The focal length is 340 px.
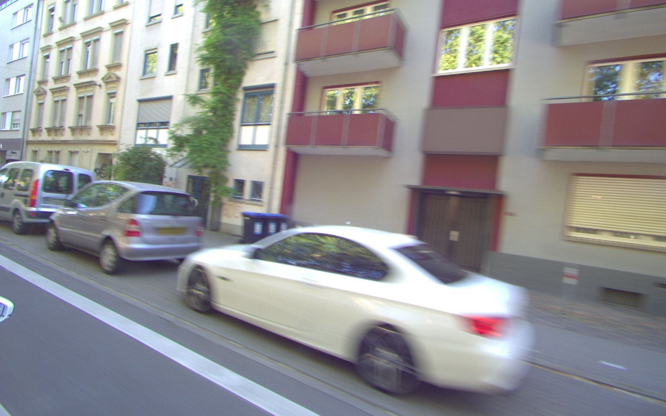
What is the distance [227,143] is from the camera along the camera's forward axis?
14316 mm

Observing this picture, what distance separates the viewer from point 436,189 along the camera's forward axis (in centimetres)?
964

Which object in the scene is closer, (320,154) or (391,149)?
(391,149)

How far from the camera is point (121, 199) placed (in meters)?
6.01

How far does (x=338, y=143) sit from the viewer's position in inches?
424

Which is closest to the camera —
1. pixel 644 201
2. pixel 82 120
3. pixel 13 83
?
pixel 644 201

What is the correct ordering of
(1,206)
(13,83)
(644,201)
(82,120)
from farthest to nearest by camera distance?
(13,83), (82,120), (1,206), (644,201)

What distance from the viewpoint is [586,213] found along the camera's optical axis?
8410mm

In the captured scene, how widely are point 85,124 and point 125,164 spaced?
10.7 meters

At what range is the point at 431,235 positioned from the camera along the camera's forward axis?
10442 mm

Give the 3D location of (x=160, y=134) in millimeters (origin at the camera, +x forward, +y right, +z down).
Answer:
(16937, -8605, -3948)

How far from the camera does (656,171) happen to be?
768 centimetres

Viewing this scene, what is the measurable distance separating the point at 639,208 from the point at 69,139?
2845cm

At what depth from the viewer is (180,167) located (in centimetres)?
1475

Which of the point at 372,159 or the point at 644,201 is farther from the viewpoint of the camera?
the point at 372,159

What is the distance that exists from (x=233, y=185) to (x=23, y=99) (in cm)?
2446

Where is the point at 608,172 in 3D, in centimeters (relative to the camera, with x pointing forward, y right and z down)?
(813, 650, -102)

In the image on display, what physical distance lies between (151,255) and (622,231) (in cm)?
1017

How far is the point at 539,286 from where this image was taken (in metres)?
8.73

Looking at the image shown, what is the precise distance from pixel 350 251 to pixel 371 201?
7812 mm

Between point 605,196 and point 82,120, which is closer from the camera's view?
point 605,196

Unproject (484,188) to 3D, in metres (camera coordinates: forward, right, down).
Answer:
(9.75, 4.28, -0.80)

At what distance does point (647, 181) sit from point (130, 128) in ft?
69.6
